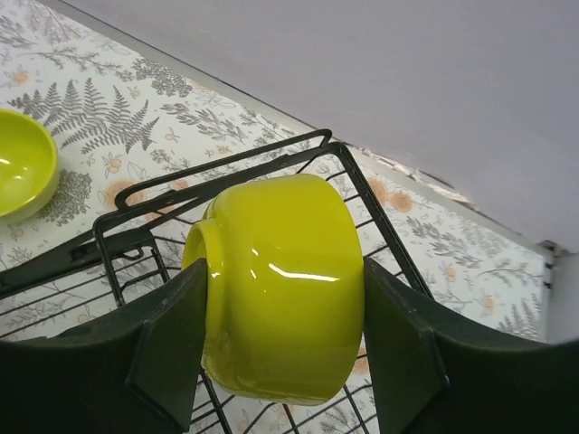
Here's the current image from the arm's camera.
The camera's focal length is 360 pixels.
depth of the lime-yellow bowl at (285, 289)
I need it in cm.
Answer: 12.6 cm
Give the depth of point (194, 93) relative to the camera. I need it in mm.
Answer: 448 mm
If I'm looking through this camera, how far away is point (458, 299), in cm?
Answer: 41.9 cm
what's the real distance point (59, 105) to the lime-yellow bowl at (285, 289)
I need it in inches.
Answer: 16.1 in
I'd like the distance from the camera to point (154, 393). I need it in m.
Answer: 0.083 m
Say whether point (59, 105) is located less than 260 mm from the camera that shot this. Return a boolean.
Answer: False
